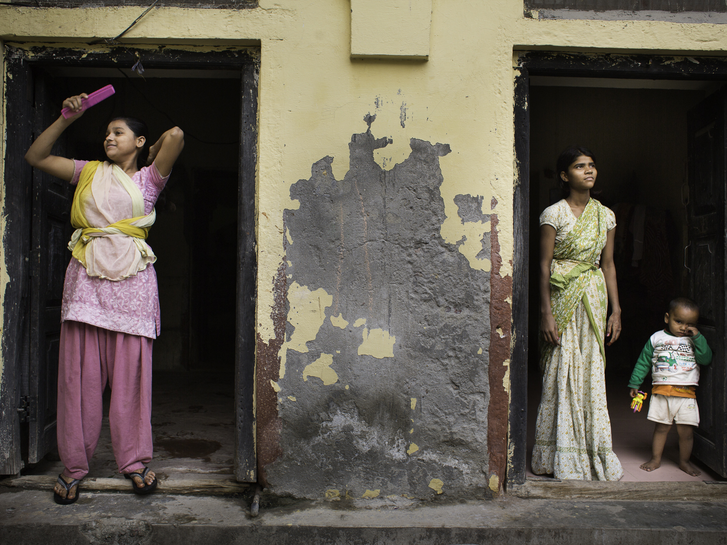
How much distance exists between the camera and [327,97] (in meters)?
2.37

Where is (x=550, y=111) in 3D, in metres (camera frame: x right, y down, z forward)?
(2.19, -1.89, 5.48)

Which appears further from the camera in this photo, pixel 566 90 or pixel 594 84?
pixel 566 90

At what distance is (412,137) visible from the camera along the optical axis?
239 cm

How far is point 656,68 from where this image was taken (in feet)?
8.21

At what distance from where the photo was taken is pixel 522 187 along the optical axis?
2.47m

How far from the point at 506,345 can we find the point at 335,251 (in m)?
1.01

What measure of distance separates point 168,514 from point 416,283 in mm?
1664

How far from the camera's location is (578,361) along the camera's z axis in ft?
8.56

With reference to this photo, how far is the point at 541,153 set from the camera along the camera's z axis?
18.2 feet

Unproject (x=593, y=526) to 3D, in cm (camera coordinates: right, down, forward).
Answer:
(108, 120, 220)

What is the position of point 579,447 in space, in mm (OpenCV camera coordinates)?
(1194, 970, 2582)

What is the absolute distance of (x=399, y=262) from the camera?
238 centimetres

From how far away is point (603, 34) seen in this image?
241cm

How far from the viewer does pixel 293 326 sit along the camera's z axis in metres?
2.36

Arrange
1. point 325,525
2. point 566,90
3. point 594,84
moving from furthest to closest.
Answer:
point 566,90 > point 594,84 > point 325,525

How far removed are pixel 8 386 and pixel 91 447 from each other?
551mm

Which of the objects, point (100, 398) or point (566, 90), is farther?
point (566, 90)

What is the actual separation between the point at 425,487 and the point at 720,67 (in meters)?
2.73

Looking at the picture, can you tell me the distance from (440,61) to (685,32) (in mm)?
1284

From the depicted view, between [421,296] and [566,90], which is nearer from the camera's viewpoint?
[421,296]

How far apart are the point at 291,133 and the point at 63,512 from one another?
7.12 feet

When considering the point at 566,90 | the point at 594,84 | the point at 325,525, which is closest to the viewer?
the point at 325,525
